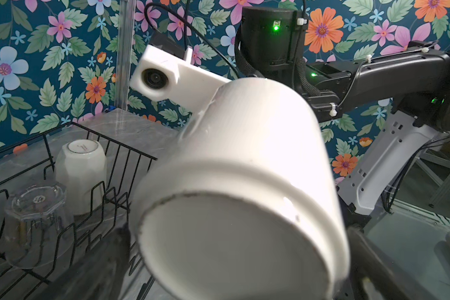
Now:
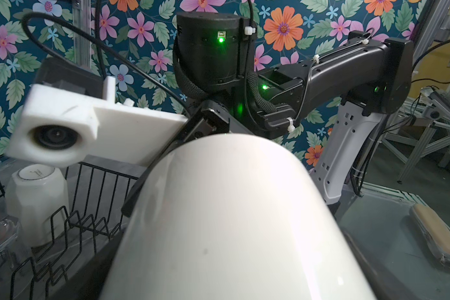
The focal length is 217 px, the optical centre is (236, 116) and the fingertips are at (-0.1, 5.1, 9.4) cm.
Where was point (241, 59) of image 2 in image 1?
[292, 46]
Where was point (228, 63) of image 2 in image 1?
[281, 48]
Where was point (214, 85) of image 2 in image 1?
[267, 66]
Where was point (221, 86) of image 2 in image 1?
[272, 68]
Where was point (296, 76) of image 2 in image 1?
[346, 70]
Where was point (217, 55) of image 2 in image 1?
[271, 41]
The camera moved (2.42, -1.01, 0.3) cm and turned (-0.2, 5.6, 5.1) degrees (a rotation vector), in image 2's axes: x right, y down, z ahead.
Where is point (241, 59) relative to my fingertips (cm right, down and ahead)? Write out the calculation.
In image 1: (292, 46)
Lens distortion: small
Without the rotation = (292, 46) rotated by (0.2, -5.6, -5.1) degrees = (264, 43)
Disparity in x = 264 - 241 = 23 px
Pixels from centre = 264 - 236 = 28 px
Depth = (focal length × move right - pixels from centre × move ahead) / disparity = (217 × 2.42 - 28 × 0.3) / 23 = (525.14 - 8.4) / 23 = 516.74 / 23 = 22.5 cm
Right of the camera ≈ 0.5 cm
Down from the camera ≈ -5.5 cm
Offset = (right, down, depth) - fingertips = (0.5, -5.5, 22.5) - (-0.1, 5.1, 9.4) = (0.6, -10.6, 13.1) cm
Between the fingers? no
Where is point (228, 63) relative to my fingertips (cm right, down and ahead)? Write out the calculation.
In image 1: (281, 48)
Lens distortion: small
Without the rotation = (281, 48) rotated by (0.2, -5.6, -5.1) degrees = (253, 45)
Disparity in x = 253 - 228 = 25 px
Pixels from centre = 253 - 236 = 17 px
Depth = (focal length × move right - pixels from centre × move ahead) / disparity = (217 × 2.42 - 17 × 0.3) / 25 = (525.14 - 5.1) / 25 = 520.04 / 25 = 20.8 cm
Right of the camera ≈ -0.8 cm
Down from the camera ≈ -4.7 cm
Offset = (right, down, depth) - fingertips = (-0.8, -4.7, 20.8) - (-0.1, 5.1, 9.4) = (-0.7, -9.8, 11.4) cm
Between the fingers? no
